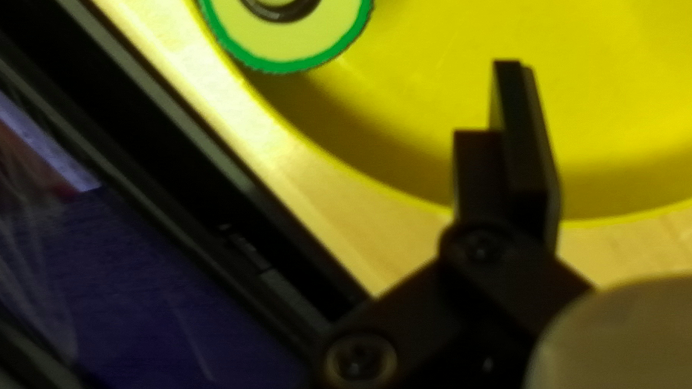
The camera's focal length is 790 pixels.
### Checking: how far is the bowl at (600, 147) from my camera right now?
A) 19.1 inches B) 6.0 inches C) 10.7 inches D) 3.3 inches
C

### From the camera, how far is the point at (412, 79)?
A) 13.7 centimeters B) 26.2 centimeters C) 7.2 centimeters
B

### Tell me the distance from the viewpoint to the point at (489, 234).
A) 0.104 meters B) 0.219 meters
A

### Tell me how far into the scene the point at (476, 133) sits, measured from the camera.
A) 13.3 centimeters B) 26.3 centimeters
A

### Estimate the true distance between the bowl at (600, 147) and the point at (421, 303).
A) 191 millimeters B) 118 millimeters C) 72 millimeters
A

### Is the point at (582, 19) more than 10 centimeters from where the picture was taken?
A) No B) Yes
B

